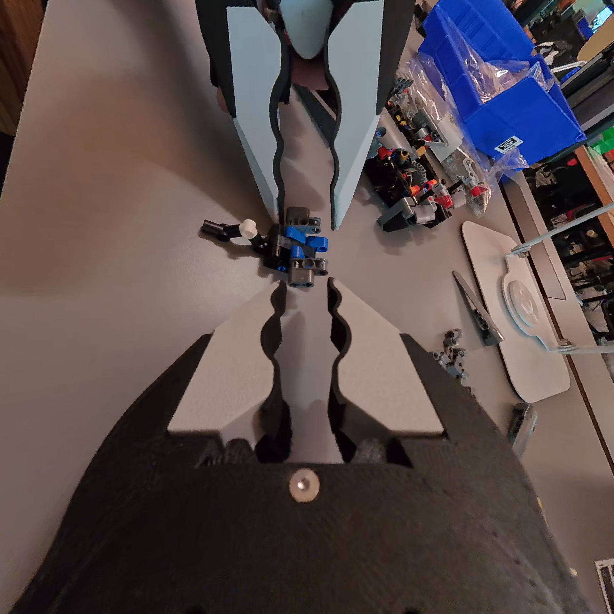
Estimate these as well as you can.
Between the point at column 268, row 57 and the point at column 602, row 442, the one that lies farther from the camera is the point at column 602, row 442.
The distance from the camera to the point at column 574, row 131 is 44.9 centimetres.
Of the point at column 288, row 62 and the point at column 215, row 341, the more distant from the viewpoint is the point at column 288, row 62.
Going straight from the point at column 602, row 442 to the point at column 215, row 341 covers 53.7 centimetres.
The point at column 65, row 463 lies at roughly 9.5 centimetres from the camera.
